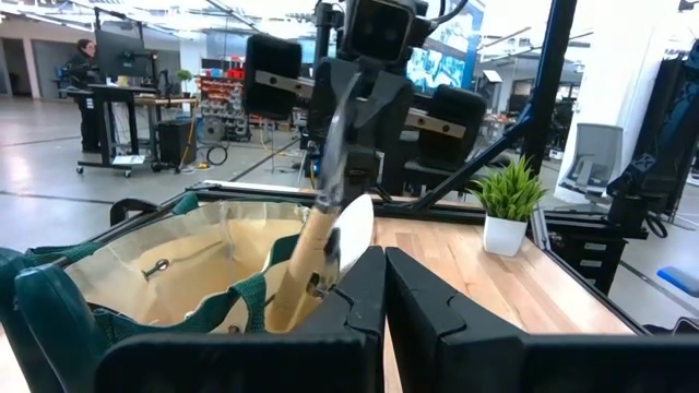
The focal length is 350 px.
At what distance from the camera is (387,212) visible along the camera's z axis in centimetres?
60.5

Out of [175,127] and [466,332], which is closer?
[466,332]

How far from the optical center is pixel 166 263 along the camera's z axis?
0.250m

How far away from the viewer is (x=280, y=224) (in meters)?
0.297

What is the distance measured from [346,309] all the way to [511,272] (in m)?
0.426

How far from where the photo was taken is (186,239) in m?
0.266

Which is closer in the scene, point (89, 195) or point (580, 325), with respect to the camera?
point (580, 325)

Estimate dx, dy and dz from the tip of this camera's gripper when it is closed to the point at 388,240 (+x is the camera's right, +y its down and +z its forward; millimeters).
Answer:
(41, 39, 394)

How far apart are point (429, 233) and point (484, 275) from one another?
12.0 centimetres

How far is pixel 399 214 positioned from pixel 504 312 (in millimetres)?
268

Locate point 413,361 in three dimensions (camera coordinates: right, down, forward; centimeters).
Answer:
(1.3, 3.4, 7.5)

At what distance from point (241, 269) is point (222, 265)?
1.6 cm

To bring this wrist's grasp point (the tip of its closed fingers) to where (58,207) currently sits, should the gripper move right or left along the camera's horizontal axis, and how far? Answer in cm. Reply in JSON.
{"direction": "left", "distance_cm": 207.0}

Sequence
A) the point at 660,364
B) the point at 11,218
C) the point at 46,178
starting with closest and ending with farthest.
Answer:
the point at 660,364 → the point at 11,218 → the point at 46,178

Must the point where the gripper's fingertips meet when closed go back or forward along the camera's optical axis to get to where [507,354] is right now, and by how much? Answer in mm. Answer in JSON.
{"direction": "back", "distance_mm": 71}

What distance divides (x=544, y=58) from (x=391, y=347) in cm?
58.0

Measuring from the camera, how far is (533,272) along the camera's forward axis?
1.435 feet

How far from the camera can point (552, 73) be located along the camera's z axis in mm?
624

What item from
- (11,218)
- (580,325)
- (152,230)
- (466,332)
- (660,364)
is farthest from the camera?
(11,218)

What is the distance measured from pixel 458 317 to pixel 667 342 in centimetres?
3.2

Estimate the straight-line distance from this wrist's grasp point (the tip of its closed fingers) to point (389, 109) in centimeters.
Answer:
13.8

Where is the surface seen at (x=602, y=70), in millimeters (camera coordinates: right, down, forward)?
(1886, -978, 2641)

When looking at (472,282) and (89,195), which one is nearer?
(472,282)

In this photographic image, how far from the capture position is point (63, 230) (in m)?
2.171

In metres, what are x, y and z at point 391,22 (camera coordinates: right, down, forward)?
(0.025, -0.115, 0.228)

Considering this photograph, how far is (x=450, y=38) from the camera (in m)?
0.864

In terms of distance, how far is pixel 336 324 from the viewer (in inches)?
2.40
